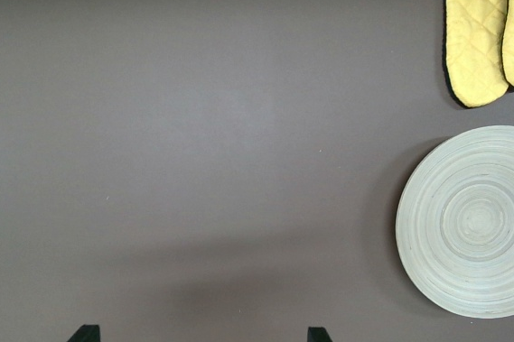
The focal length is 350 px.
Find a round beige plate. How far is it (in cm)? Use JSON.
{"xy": [454, 222], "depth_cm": 54.8}
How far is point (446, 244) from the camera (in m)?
0.549
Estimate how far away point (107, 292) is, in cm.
56.7
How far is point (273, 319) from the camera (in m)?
0.573
